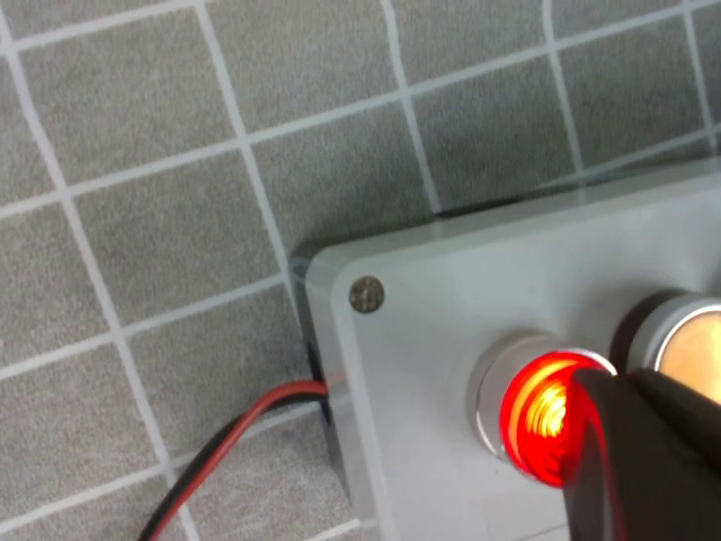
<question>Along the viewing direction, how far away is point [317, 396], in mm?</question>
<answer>185</answer>
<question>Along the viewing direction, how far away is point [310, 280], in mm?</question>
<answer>165</answer>
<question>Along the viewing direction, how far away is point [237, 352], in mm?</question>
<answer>186</answer>
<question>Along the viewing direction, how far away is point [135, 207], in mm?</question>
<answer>177</answer>
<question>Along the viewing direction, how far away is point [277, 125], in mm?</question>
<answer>183</answer>
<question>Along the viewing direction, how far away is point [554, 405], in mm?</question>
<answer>121</answer>
